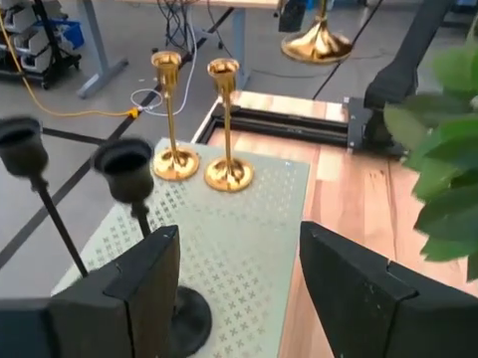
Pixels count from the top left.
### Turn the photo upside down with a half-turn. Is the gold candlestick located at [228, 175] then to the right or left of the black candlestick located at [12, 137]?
left

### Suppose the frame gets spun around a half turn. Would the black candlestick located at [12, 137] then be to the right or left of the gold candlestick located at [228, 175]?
right

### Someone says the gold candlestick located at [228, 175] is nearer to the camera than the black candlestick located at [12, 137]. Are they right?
no

